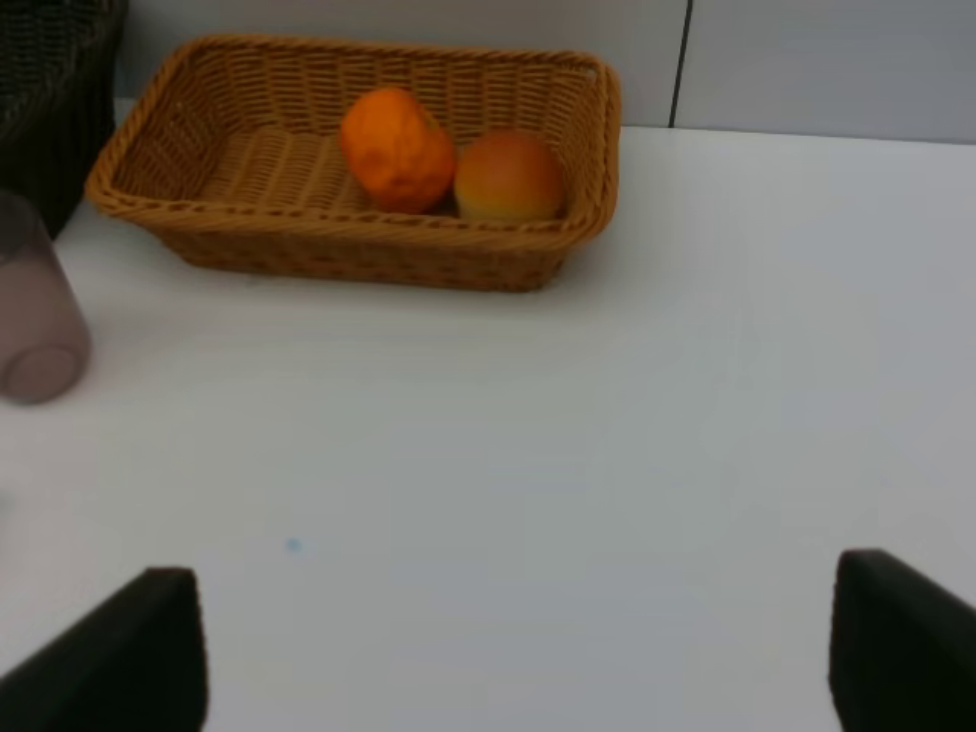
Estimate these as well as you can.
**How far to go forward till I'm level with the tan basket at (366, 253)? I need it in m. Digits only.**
0.403

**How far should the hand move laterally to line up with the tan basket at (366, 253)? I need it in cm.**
left 7.0

